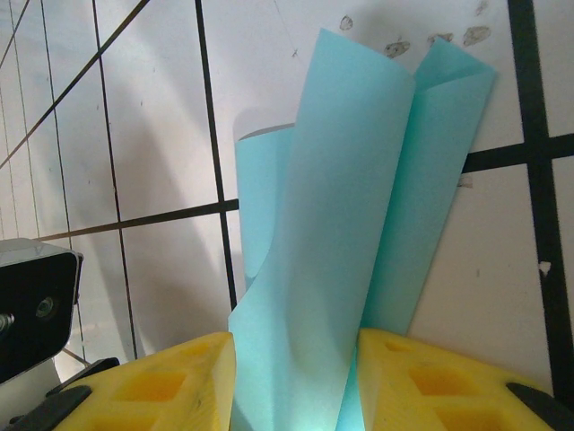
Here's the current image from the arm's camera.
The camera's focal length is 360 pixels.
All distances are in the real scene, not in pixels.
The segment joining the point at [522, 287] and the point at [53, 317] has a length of 15 centimeters.
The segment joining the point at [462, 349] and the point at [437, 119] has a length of 5 centimeters.
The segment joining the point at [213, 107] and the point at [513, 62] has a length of 10 centimeters.
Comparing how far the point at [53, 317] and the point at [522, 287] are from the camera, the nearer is the point at [522, 287].
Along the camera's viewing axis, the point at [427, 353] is 7 centimeters out.
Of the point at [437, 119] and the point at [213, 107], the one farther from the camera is the point at [213, 107].
